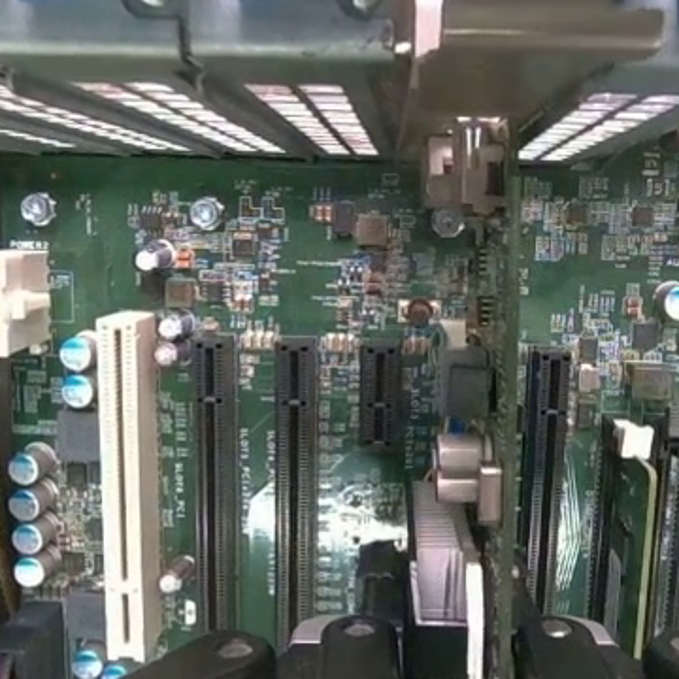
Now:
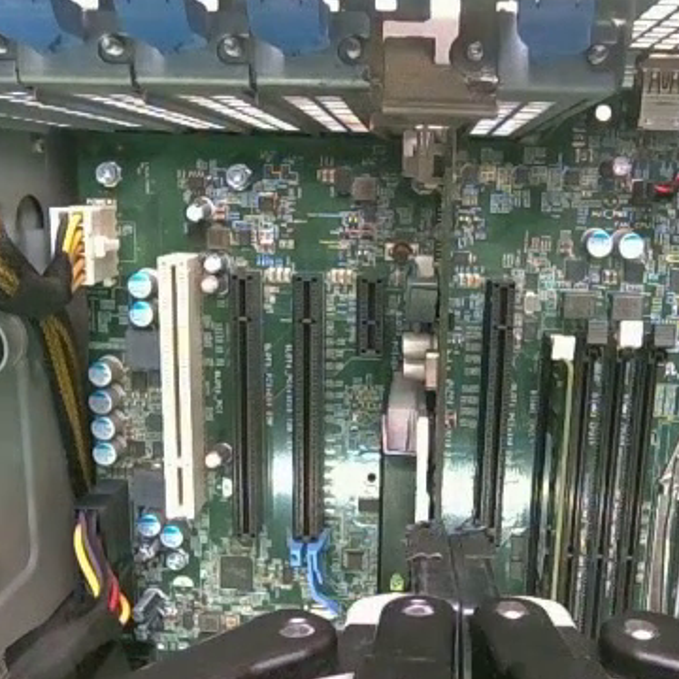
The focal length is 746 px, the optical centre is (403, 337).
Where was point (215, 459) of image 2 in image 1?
[172, 581]
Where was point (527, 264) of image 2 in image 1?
[582, 328]
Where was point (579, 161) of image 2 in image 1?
[652, 194]
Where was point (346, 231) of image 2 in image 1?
[346, 284]
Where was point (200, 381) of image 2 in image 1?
[156, 478]
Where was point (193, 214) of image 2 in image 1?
[144, 261]
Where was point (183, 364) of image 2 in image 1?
[131, 458]
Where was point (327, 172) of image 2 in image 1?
[322, 208]
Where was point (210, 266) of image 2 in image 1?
[167, 330]
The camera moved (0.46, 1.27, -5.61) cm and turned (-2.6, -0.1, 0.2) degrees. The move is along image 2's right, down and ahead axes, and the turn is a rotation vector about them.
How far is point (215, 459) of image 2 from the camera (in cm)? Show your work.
Same point in image 1: (172, 581)
Lens distortion: small
With the camera's turn undone = (172, 581) rotated by (2.6, 0.1, -0.2) degrees = (177, 545)
Shift in y = 545 - 459 = 86 px
Pixels from centre = 545 - 337 = 208 px
Depth = (focal length * move down - pixels from centre * move ahead) / shift = (746 * 1.27 - 208 * (-5.61)) / 86 = (947.42 - (-1166.88)) / 86 = 2114.3 / 86 = 24.6 cm
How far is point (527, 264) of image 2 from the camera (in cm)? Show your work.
Same point in image 1: (582, 328)
Lens distortion: small
With the camera's turn undone = (582, 328) rotated by (2.6, 0.1, -0.2) degrees = (584, 293)
Shift in x = 584 - 527 = 57 px
Pixels from centre = 584 - 403 = 181 px
Depth = (focal length * move right - pixels from centre * move ahead) / shift = (746 * 0.46 - 181 * (-5.61)) / 57 = (343.16 - (-1015.41)) / 57 = 1358.57 / 57 = 23.8 cm
